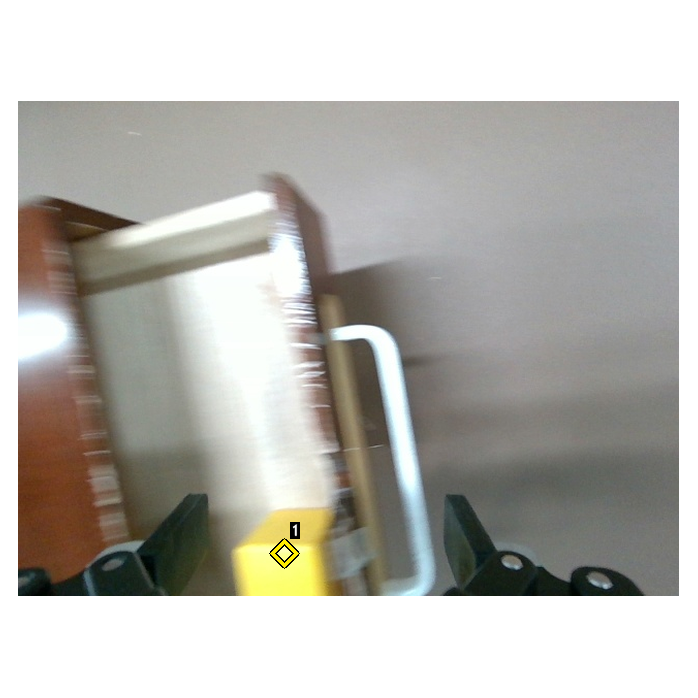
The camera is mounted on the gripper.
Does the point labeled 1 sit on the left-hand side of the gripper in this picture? yes
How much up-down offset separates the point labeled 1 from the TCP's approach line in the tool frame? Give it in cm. 5.8 cm down
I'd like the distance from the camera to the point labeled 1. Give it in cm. 22.8 cm
